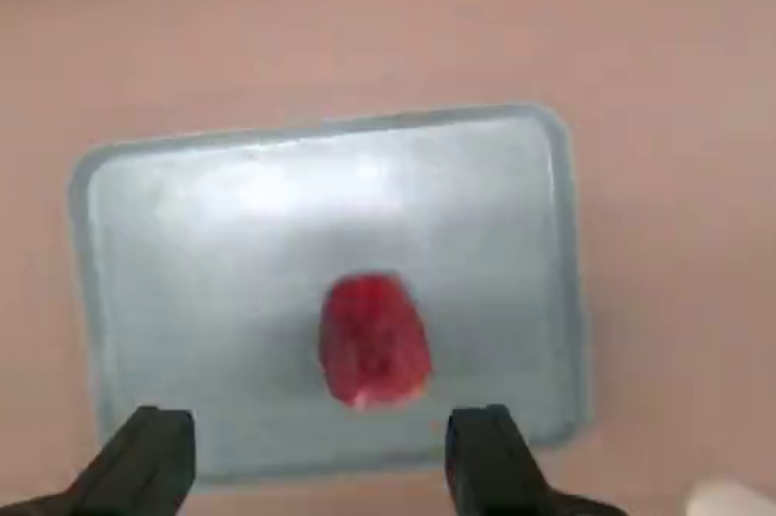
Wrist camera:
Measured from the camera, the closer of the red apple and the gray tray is the red apple.
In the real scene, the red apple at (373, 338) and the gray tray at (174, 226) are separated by 16 centimeters, point to point.
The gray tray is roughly 25 centimeters across.
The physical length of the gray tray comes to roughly 35 centimeters.
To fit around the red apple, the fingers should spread 7 centimeters.
